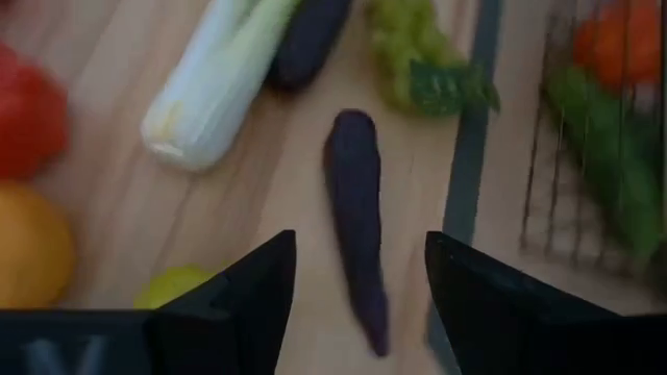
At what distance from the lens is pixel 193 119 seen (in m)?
0.190

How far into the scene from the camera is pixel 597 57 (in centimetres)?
27.1

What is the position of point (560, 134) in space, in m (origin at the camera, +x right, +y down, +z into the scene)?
(0.198, -0.049, 0.295)

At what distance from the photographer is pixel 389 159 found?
0.259 meters

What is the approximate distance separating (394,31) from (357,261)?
0.519ft

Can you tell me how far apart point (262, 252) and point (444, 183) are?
206 millimetres

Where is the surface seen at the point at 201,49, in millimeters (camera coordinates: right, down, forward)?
(-82, -87, 205)

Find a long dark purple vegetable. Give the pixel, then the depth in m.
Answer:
(354, 208), 0.217 m

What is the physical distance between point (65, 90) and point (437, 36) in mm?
252

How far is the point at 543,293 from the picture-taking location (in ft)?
0.216

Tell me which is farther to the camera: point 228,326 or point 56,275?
point 56,275

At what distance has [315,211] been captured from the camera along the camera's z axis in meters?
0.238

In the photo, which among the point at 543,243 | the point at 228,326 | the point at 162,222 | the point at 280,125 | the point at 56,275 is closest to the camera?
the point at 228,326

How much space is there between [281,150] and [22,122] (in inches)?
5.63

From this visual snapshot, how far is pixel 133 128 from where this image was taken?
225 millimetres

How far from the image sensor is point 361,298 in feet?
0.729

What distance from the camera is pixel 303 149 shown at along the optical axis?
0.246 metres

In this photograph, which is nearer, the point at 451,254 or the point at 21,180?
the point at 451,254
